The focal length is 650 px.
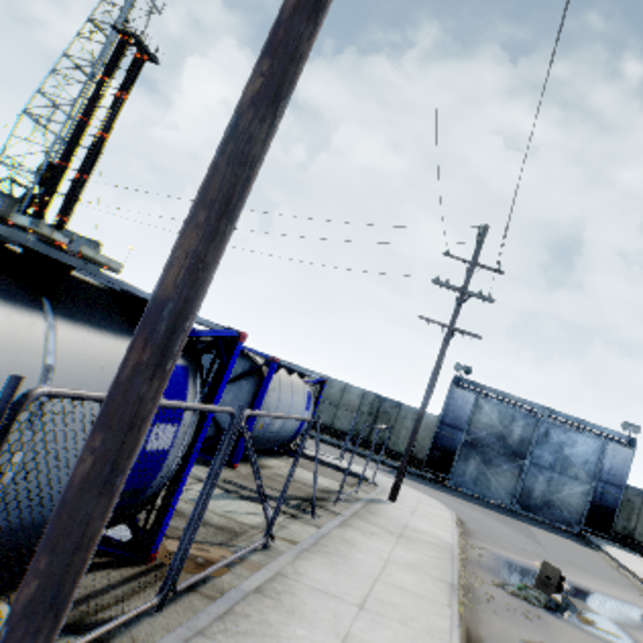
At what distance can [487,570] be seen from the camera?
53.8 ft

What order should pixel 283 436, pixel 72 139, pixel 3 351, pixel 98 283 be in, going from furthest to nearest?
pixel 72 139
pixel 283 436
pixel 98 283
pixel 3 351

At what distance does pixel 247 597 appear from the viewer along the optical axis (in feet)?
27.8

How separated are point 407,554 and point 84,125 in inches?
2101

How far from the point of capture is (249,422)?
17.5m

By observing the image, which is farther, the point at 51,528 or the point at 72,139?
the point at 72,139

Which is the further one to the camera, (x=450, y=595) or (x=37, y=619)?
(x=450, y=595)

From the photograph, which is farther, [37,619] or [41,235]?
[41,235]

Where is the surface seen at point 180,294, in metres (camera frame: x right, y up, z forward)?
(-0.59, 0.13, 2.97)

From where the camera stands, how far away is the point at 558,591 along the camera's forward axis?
15.4 m

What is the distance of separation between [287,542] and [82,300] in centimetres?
708

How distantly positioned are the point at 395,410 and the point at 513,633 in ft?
93.8

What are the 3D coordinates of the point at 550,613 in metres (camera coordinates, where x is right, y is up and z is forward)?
(5.07, -6.38, 13.95)

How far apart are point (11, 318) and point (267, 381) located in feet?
41.5

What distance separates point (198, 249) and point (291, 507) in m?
12.8

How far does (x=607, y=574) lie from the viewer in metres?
23.3

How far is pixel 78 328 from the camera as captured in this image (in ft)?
19.5

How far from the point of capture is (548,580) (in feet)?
50.2

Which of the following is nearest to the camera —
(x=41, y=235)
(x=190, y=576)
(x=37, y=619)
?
(x=37, y=619)

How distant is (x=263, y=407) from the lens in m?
18.1

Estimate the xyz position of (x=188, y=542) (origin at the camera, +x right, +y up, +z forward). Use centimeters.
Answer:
(-132, -230, 728)

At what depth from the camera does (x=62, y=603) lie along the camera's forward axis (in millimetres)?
2891

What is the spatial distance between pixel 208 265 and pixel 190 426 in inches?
222
